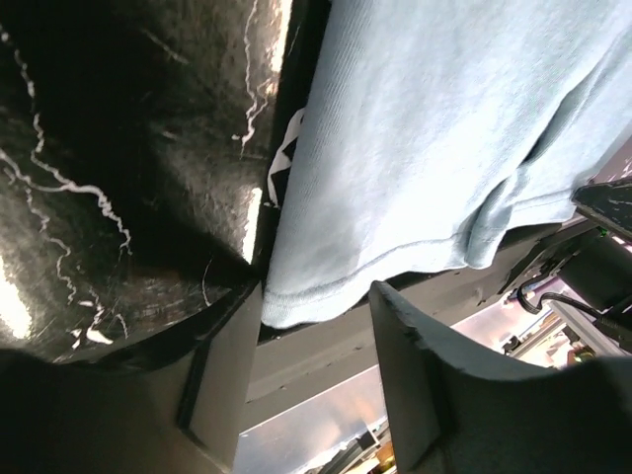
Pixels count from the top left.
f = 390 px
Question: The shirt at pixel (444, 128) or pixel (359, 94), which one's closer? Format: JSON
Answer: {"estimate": "pixel (359, 94)"}

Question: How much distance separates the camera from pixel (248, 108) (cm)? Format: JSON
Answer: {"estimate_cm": 9.3}

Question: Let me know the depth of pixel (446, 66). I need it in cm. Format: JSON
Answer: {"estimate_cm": 11.0}

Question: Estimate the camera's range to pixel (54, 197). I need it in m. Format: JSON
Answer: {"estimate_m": 0.084}

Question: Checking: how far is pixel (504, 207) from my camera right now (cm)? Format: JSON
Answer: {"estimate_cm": 19.0}

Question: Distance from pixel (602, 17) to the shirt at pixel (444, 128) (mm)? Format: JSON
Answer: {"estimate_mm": 61}

